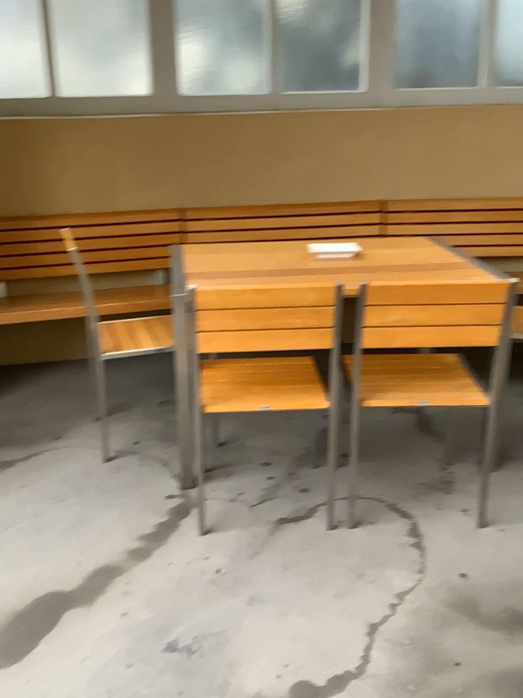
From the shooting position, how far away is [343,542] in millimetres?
2516

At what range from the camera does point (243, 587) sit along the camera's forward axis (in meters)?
2.28

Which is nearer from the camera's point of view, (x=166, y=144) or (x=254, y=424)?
(x=254, y=424)

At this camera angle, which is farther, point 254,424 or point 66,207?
point 66,207

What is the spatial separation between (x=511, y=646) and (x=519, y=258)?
2.26m

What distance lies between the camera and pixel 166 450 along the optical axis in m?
3.18

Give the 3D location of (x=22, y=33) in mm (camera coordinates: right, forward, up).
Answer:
(-1172, 3879, 1540)

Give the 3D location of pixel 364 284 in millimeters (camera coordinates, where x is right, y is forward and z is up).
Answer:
(303, 2308, 188)

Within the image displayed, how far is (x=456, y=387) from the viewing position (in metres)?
2.66

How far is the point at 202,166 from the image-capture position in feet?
13.6

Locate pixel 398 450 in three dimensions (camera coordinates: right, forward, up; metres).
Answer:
(0.56, 3.17, -0.41)

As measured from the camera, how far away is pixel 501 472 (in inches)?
118

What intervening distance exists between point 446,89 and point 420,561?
280 cm

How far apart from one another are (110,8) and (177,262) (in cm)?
210

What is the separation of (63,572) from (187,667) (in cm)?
60

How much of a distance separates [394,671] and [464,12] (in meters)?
3.50

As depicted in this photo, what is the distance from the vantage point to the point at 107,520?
265 cm

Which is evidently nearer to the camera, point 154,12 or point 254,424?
point 254,424

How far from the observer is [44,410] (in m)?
3.60

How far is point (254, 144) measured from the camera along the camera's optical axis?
418cm

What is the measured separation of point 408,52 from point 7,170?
218cm
